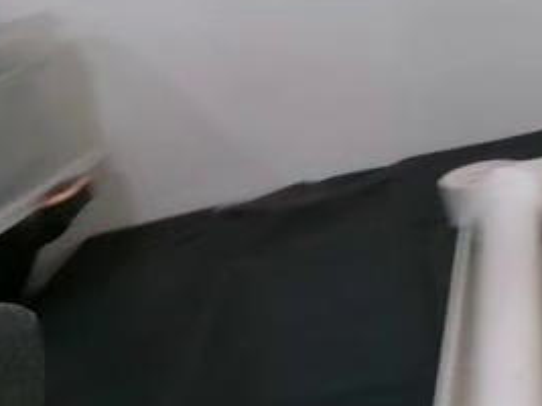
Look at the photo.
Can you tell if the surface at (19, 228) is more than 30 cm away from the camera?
yes
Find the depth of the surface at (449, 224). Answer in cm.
approx. 57.3 cm
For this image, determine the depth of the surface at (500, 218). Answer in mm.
approx. 500 mm
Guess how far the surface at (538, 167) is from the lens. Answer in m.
approx. 0.559 m
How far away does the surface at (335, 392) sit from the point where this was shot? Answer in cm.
approx. 40.3 cm
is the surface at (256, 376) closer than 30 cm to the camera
no
